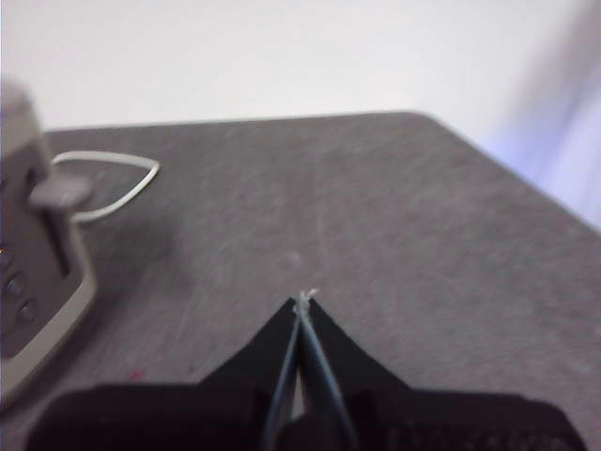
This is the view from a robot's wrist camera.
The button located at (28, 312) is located 211 mm from the end effector's fingertips.
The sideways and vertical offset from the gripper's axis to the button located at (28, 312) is 168 mm left and 70 mm down.
